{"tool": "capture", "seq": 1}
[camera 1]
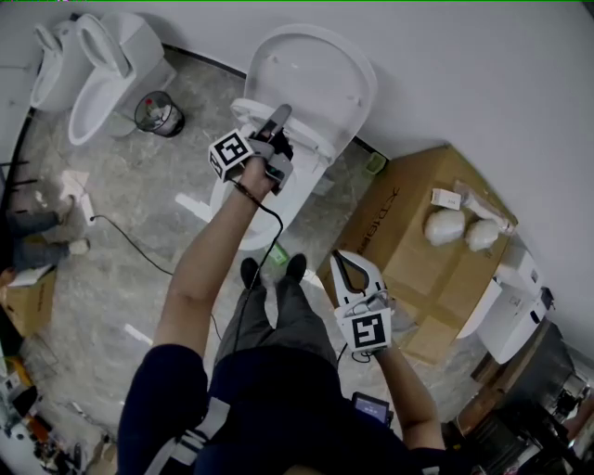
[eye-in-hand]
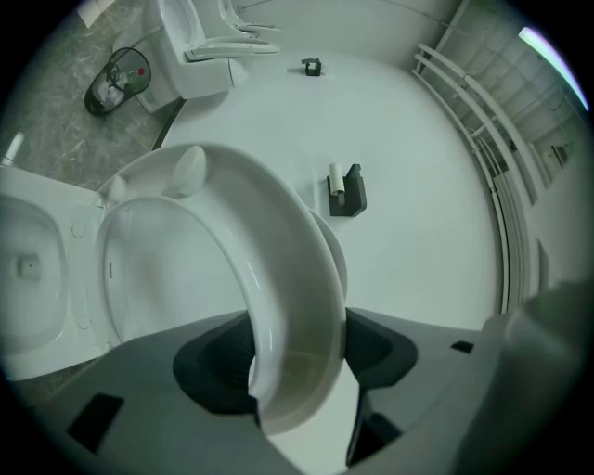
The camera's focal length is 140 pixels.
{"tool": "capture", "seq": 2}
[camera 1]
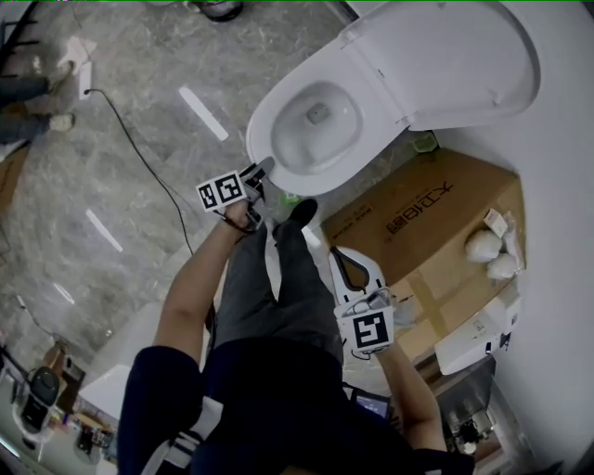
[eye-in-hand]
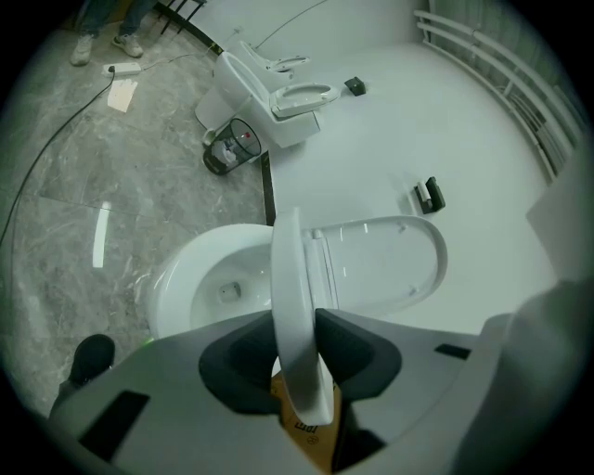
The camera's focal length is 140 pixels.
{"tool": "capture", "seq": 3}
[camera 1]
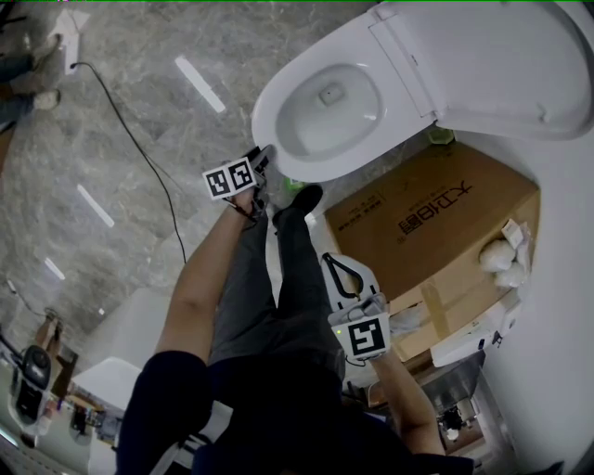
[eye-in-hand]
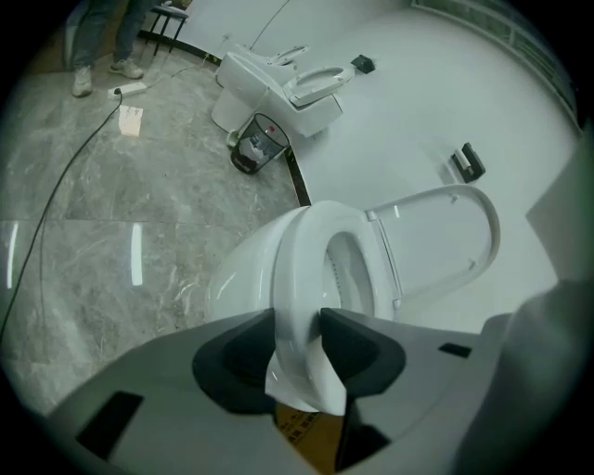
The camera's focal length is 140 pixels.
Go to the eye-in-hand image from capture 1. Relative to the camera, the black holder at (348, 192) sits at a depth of 50.8 cm.
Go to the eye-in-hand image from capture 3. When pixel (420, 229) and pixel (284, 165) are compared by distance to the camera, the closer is pixel (420, 229).
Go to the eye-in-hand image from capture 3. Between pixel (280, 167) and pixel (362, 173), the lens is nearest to pixel (362, 173).
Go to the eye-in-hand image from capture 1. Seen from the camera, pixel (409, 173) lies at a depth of 57.7 cm.
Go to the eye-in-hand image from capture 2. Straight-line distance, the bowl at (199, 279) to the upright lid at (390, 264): 61.8 cm.
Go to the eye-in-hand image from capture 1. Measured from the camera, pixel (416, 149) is 61.1 cm away.
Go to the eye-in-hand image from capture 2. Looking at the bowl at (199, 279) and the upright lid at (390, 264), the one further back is the upright lid.
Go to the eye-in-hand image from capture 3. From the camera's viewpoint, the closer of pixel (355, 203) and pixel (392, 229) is pixel (392, 229).
